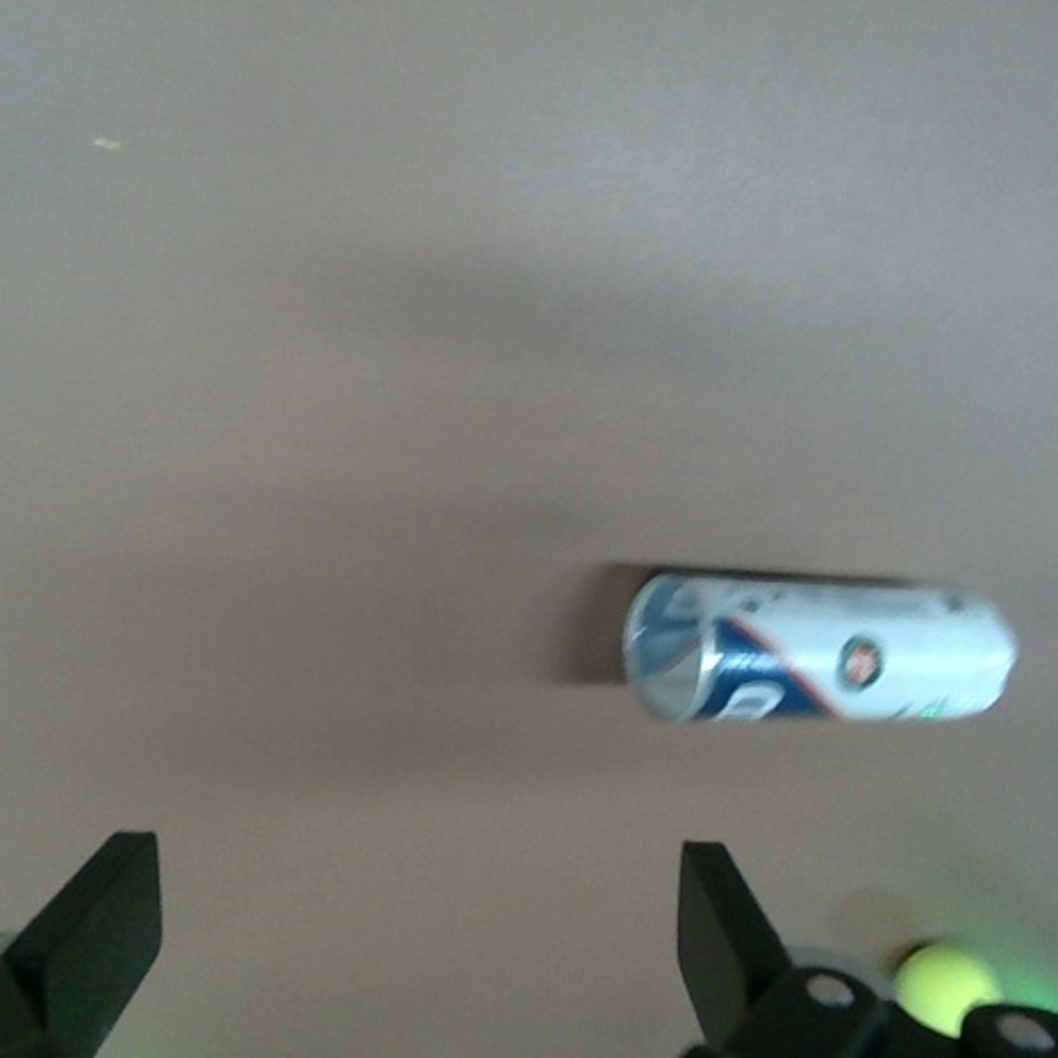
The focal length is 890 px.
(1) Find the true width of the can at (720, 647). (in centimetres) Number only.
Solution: 7.1
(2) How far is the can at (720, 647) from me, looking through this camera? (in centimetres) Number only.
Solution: 43.2
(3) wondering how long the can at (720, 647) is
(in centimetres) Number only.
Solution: 22.5
